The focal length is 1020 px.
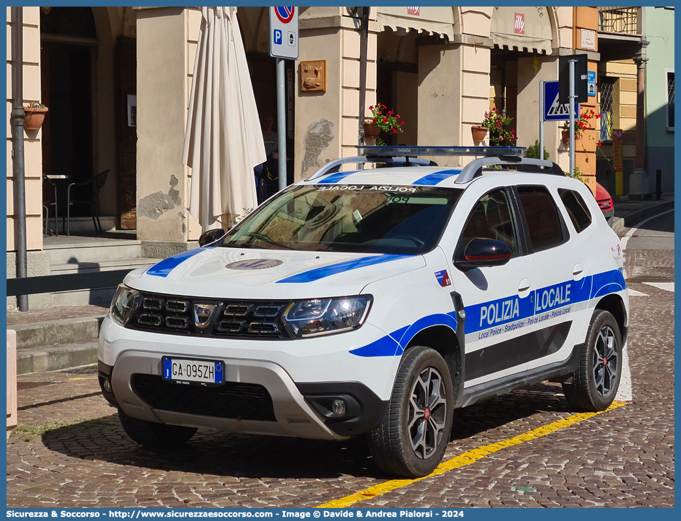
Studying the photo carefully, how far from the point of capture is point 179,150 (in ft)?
45.6

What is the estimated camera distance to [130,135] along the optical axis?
56.6ft

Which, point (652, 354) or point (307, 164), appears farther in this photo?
point (307, 164)

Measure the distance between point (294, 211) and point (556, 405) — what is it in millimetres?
2597

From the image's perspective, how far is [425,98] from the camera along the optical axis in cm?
1956

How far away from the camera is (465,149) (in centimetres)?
681

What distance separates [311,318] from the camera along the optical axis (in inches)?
197

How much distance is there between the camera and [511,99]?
23.7 metres

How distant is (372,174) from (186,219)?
25.2 feet

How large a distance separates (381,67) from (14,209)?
12.3 meters

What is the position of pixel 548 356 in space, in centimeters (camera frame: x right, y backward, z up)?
(137, -671, -63)

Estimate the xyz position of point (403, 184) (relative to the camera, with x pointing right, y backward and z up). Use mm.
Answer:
(394, -6375, 475)

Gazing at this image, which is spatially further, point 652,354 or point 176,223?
point 176,223

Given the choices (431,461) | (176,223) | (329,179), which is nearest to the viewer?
(431,461)

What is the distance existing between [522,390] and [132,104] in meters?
10.9

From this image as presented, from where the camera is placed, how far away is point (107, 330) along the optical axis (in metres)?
5.57

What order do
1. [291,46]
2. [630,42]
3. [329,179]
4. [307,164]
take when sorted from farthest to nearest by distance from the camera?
1. [630,42]
2. [307,164]
3. [291,46]
4. [329,179]

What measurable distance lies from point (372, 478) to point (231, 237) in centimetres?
189

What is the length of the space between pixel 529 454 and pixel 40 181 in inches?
305

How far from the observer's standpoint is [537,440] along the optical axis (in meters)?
6.41

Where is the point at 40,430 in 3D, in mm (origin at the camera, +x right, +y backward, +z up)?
(-1970, -6699, -1117)

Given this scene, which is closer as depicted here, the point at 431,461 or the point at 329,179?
the point at 431,461

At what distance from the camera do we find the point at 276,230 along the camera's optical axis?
6344 millimetres
